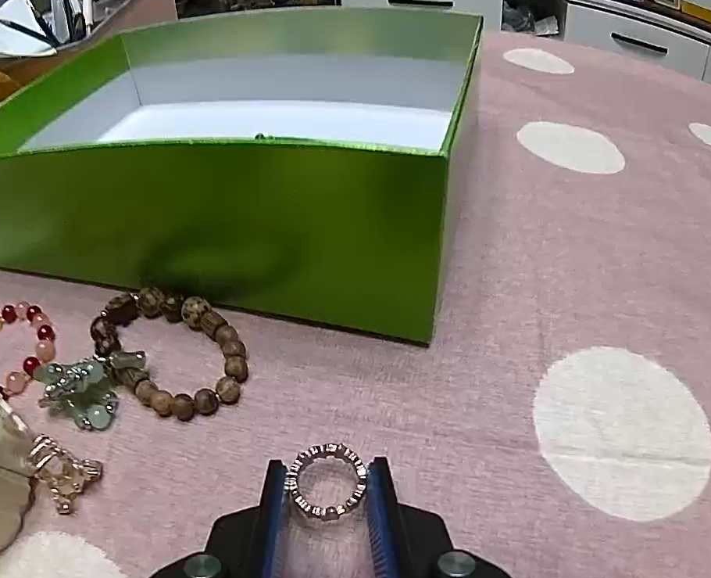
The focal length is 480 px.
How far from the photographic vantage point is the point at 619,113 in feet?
1.085

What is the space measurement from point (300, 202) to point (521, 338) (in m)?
0.094

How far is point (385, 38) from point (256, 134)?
0.341ft

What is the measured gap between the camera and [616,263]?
0.199 m

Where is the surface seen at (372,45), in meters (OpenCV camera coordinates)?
(0.012, -0.159, 0.286)

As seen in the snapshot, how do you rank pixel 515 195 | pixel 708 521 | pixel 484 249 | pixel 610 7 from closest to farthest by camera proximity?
pixel 708 521
pixel 484 249
pixel 515 195
pixel 610 7

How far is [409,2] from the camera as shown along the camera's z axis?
1550mm

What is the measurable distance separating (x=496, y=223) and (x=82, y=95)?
0.298 m

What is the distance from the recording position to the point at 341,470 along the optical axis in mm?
136

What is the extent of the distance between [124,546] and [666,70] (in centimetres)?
62.5

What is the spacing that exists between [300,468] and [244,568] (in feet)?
0.193

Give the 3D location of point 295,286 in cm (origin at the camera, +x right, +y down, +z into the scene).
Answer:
(-2.0, -0.1, 16.5)

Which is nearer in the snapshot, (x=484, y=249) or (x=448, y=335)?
(x=448, y=335)

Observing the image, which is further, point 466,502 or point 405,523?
point 466,502

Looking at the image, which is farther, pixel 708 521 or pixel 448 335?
pixel 448 335

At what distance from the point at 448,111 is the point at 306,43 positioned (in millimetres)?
105

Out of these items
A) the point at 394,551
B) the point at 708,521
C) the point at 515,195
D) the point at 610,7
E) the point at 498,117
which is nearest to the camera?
the point at 394,551

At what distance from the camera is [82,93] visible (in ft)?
0.967

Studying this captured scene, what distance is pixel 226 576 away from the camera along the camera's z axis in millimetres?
70

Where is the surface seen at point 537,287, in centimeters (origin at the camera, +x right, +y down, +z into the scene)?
(7.5, -0.2, 18.8)

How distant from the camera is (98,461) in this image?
0.137 meters

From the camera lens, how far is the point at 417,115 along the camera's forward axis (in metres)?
0.303

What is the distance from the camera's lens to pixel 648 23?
133.9 centimetres
